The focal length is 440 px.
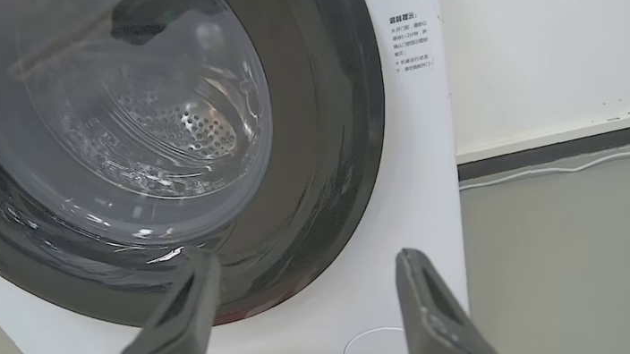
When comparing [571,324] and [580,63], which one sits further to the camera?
[580,63]

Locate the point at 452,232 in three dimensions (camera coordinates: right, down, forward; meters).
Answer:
(0.141, 0.058, 0.452)

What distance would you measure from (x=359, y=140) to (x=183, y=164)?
0.194 meters

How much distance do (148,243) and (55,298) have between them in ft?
0.430

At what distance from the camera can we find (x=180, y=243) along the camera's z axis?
44.9 cm

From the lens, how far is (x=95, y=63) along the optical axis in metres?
0.405

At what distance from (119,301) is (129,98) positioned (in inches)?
8.69

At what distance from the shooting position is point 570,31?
2.739 feet

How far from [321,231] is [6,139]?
33.4 cm

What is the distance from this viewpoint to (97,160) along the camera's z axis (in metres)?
0.452

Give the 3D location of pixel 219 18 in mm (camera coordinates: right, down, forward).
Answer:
(-80, -133, 367)

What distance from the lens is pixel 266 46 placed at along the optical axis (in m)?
0.336

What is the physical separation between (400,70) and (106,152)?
0.306 metres

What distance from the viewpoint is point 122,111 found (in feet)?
1.405

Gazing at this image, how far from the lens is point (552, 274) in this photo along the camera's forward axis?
0.703 meters

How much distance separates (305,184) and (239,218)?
0.081 metres

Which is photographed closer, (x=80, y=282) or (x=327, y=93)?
(x=327, y=93)

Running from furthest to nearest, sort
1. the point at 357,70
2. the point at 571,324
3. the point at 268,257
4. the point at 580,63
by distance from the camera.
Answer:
the point at 580,63, the point at 571,324, the point at 268,257, the point at 357,70

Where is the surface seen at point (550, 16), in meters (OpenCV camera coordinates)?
(0.441, -0.300, 0.830)

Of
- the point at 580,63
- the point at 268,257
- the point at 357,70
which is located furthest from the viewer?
the point at 580,63

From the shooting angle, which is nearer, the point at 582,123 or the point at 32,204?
the point at 32,204

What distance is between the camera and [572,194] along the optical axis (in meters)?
0.854

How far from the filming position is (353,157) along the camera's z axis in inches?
14.52
